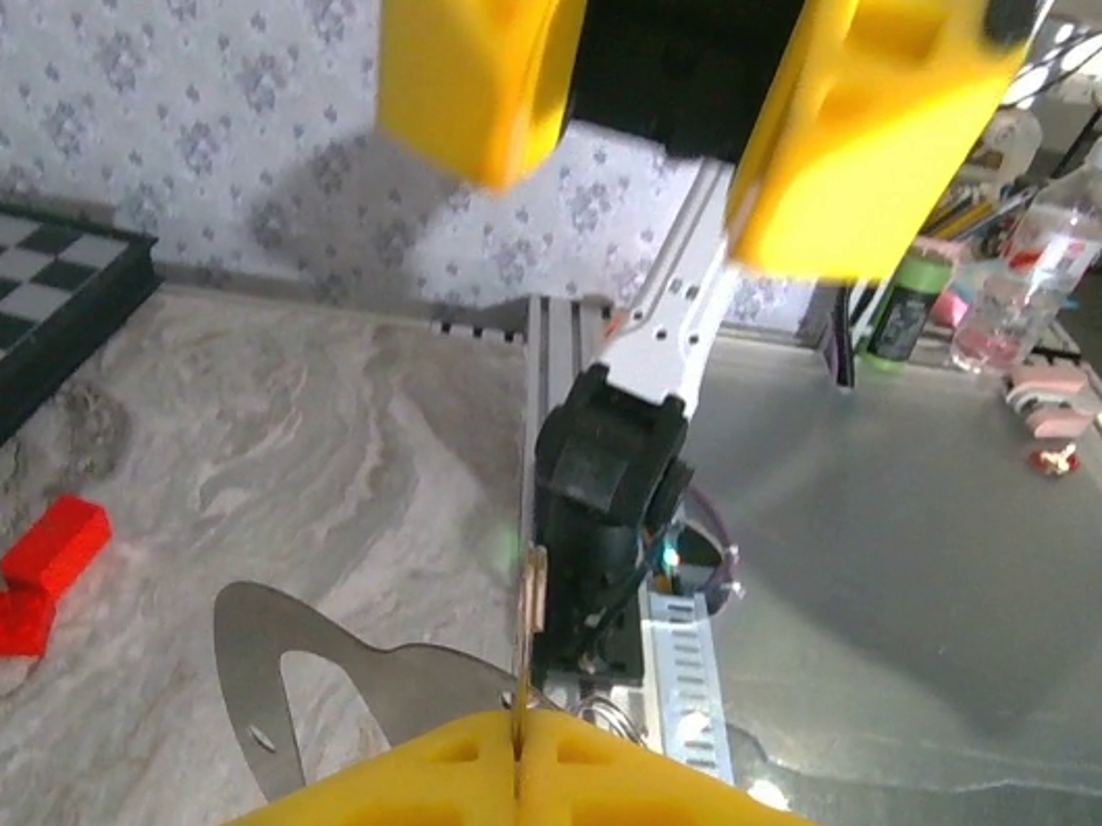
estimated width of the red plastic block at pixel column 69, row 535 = 1.5 inches.
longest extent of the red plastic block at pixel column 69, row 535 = 2.4 inches.
